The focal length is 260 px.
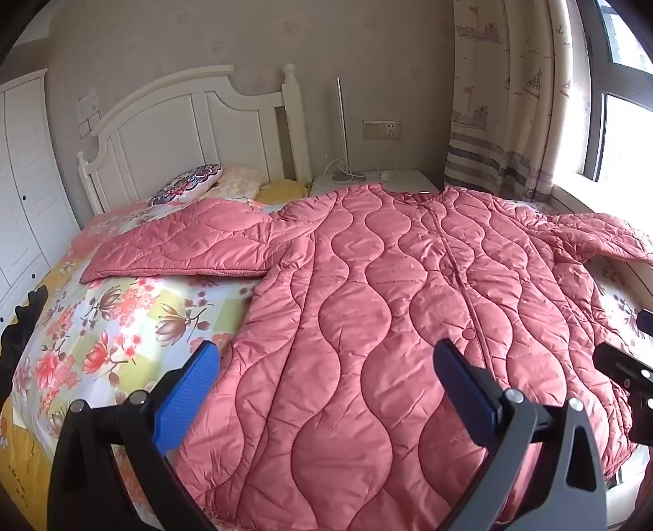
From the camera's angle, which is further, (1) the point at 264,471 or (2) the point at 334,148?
(2) the point at 334,148

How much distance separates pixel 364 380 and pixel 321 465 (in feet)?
0.278

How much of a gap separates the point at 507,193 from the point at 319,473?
0.919 m

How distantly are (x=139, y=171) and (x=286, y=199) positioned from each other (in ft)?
3.147

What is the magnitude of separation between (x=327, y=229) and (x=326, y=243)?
43 millimetres

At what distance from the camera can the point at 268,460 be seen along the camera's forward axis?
0.154 m

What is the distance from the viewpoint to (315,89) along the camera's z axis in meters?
0.964

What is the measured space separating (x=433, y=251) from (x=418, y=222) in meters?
0.091

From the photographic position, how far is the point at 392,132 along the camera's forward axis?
1.072 meters

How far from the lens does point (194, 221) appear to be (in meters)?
0.392

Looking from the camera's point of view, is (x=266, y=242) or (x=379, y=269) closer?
(x=379, y=269)

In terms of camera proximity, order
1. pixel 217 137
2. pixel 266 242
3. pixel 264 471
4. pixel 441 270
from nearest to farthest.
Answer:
pixel 264 471
pixel 441 270
pixel 266 242
pixel 217 137

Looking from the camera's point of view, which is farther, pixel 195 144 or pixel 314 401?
pixel 195 144

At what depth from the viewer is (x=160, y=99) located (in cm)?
89.9

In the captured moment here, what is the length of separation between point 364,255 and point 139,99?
4.760ft

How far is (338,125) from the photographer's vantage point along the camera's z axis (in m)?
1.064

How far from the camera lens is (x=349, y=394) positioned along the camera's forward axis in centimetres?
20.0

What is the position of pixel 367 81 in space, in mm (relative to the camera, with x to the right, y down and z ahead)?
(181, -826, 930)

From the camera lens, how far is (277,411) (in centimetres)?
19.0

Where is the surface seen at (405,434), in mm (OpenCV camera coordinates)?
(62, 131, 163)

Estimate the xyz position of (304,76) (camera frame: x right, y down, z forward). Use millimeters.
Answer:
(-96, -843, 922)

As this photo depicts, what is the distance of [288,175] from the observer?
1.186 m

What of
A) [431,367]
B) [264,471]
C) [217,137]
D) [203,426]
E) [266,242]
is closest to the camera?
[264,471]
